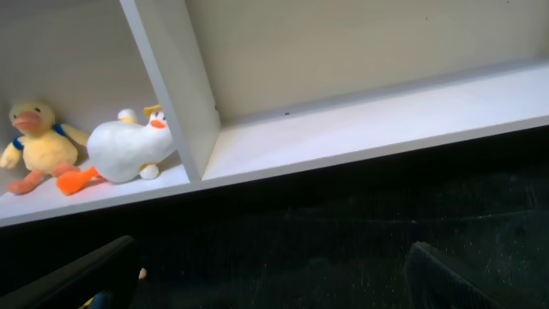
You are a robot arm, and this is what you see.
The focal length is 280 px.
Prompt: If the white duck plush @ 129,149 were shoved to the right across the picture, would it head toward the edge or the middle?
Response: the middle

Prompt: Poking the white duck plush @ 129,149 so it moves toward the image's vertical centre line: left or right side?
Response: left

